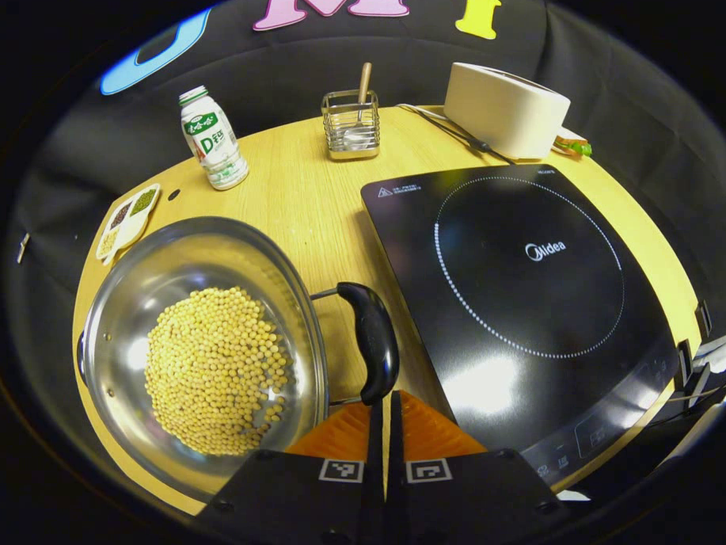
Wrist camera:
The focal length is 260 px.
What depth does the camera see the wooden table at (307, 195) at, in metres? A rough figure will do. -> Roughly 0.31 metres from the viewpoint.
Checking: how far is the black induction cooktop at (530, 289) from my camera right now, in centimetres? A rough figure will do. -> The camera is 16 centimetres from the black induction cooktop at (530, 289).
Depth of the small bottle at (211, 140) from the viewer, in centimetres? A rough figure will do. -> That's 25 centimetres.
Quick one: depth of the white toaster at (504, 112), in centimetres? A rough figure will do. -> The white toaster at (504, 112) sits about 25 centimetres away.
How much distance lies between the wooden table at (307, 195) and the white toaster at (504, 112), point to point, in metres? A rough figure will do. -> Around 0.31 metres, point to point.
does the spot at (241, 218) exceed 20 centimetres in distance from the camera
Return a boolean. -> True
